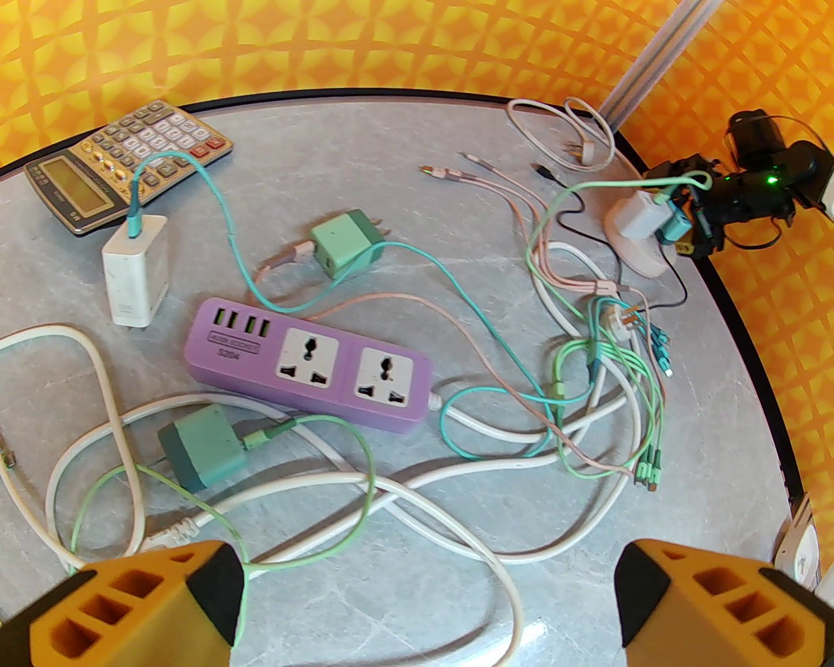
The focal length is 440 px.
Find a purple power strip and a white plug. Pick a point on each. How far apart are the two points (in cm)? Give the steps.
Purple power strip: pixel (313, 365), depth ≈ 26.7 cm
White plug: pixel (641, 218), depth ≈ 42.4 cm
Offset across the image ≈ 35.0 cm
Depth offset = 42.4 - 26.7 = 15.7 cm
Total distance = sqrt(offset across the image^2 + depth offset^2) = sqrt(35.0^2 + 15.7^2) = 38.4 cm
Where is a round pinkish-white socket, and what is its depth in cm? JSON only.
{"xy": [636, 255], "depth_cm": 44.8}
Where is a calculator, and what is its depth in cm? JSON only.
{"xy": [127, 163], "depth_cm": 28.2}
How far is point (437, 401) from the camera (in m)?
0.303
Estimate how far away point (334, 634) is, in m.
0.225
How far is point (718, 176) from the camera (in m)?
0.374
